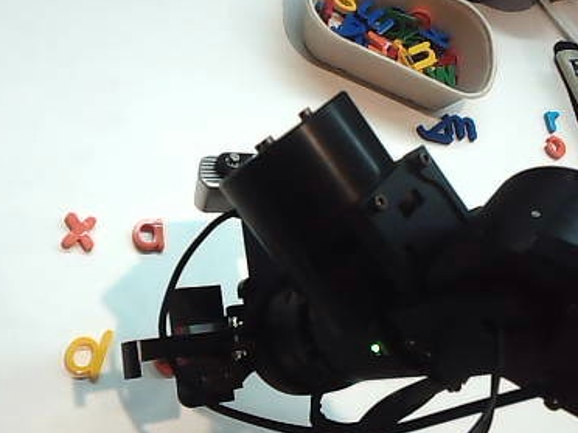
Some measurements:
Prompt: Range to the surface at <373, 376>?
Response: Seen from the camera, the surface at <373, 376> lies at a depth of 0.264 m.

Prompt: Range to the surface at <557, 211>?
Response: Seen from the camera, the surface at <557, 211> lies at a depth of 0.219 m.

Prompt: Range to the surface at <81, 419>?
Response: Seen from the camera, the surface at <81, 419> lies at a depth of 0.427 m.

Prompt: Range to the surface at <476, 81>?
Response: Seen from the camera, the surface at <476, 81> lies at a depth of 0.645 m.

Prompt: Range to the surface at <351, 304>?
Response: Seen from the camera, the surface at <351, 304> lies at a depth of 0.248 m.

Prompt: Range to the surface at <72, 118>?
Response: Seen from the camera, the surface at <72, 118> lies at a depth of 0.512 m.

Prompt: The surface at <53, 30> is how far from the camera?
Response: From where the picture was taken, the surface at <53, 30> is about 0.538 m away.

